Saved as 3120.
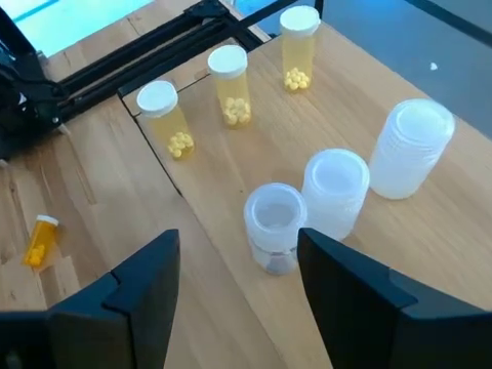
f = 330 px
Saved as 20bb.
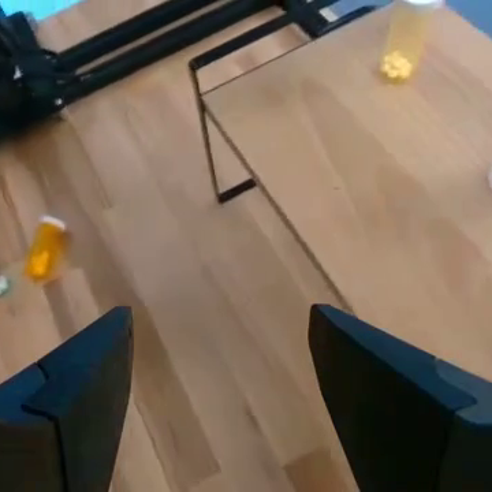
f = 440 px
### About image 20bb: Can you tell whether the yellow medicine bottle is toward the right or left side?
Right

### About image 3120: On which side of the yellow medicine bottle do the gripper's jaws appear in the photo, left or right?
Right

